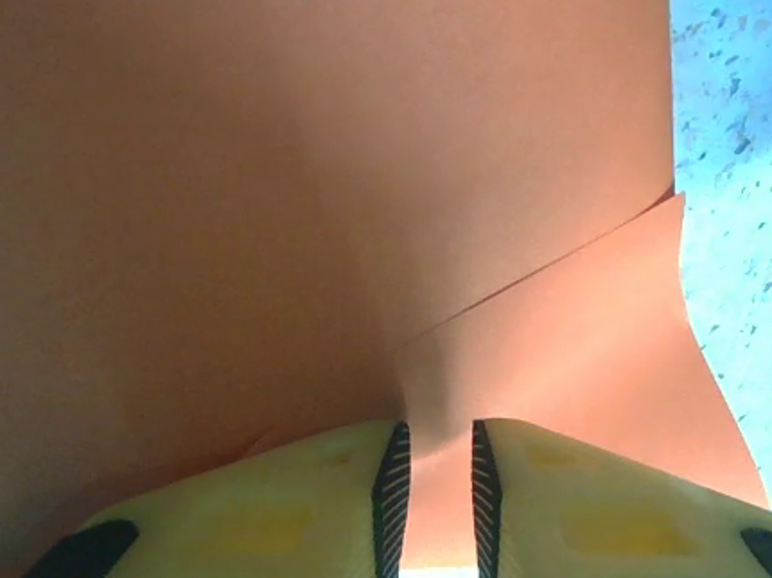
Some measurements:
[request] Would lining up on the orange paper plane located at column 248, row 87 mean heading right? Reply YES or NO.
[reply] NO
